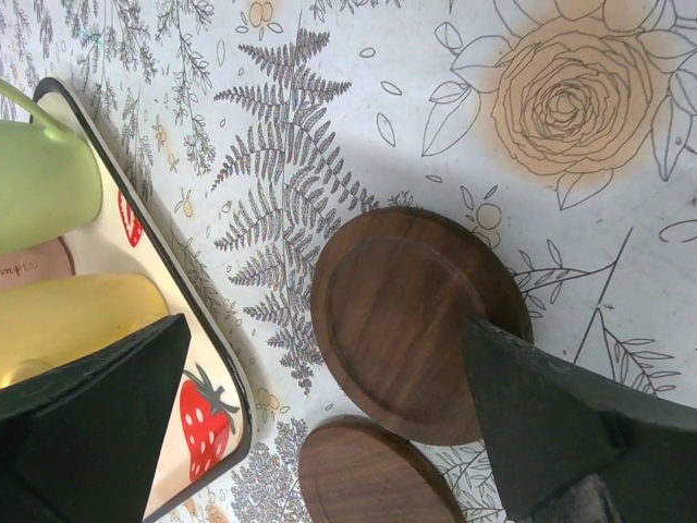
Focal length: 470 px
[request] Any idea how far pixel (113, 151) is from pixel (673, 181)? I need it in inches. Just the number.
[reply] 11.2
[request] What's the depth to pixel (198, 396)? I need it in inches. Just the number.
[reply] 11.2
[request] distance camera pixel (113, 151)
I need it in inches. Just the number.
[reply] 11.2
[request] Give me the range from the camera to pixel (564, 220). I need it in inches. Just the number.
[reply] 5.3
